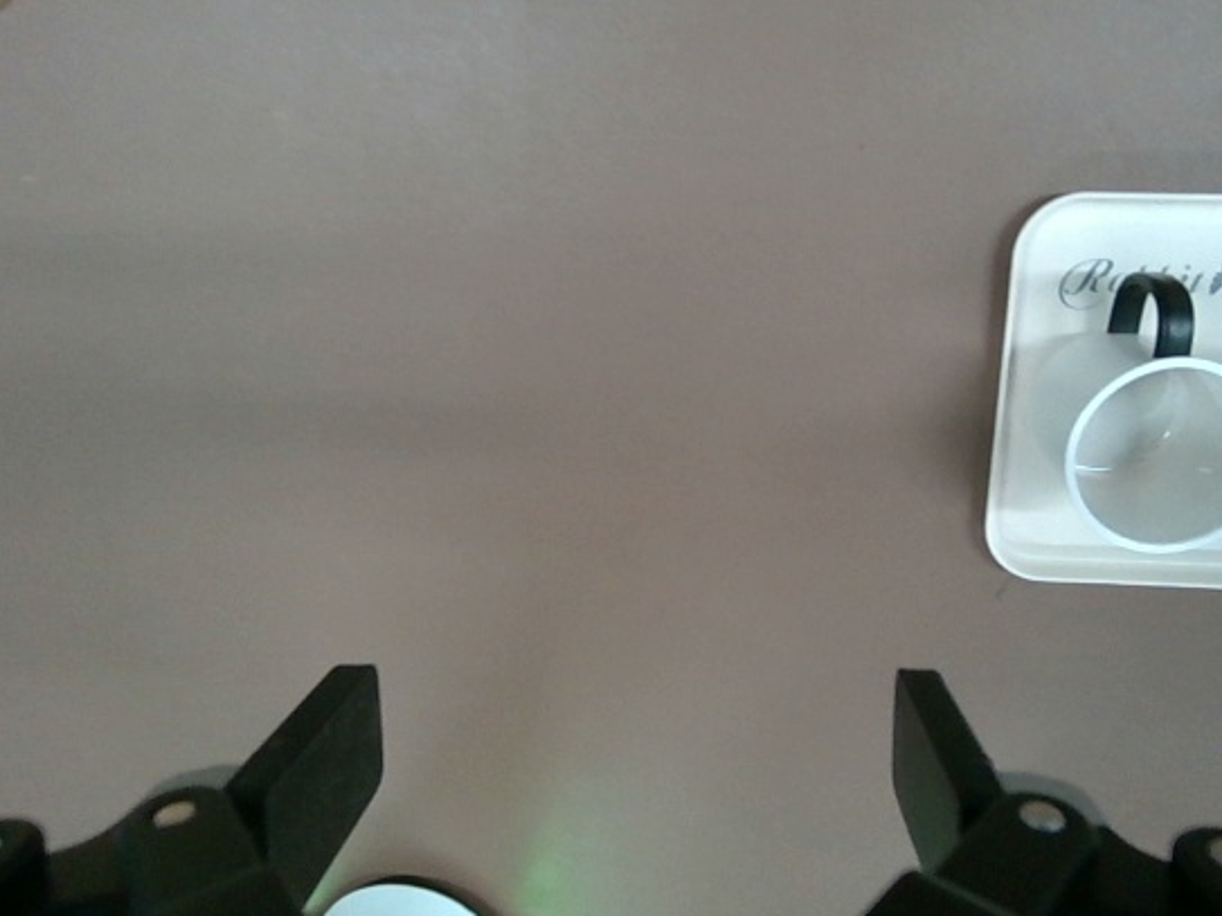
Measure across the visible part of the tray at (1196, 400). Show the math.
Real span ~ 22.2 cm
Opposite edges: (1194, 585), (1200, 196)
Apparent span = sqrt((1200 - 1194)**2 + (585 - 196)**2) = 389 px
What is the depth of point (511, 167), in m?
0.479
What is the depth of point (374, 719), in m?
0.151
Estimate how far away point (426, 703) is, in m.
0.576
